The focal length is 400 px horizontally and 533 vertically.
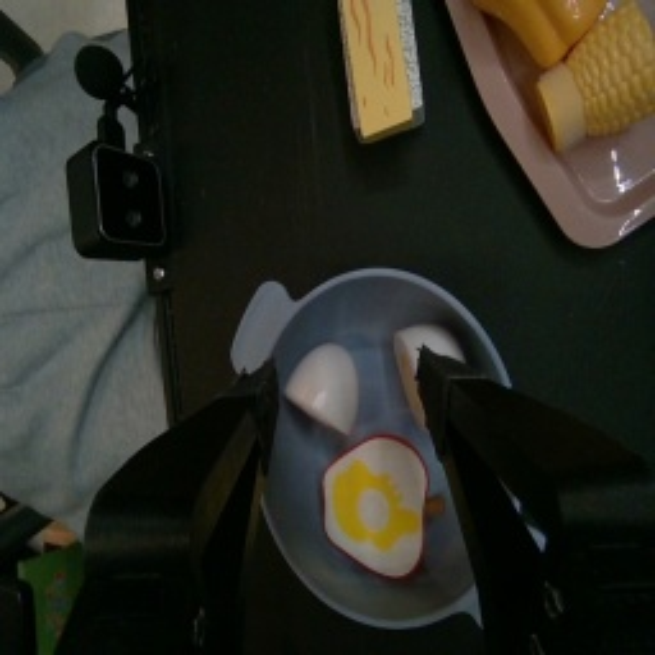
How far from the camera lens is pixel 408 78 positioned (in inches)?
7.80

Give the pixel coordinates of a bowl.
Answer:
[277,346]

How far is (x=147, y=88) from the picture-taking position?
26.5 cm

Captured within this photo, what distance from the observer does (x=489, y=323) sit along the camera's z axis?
0.21 m
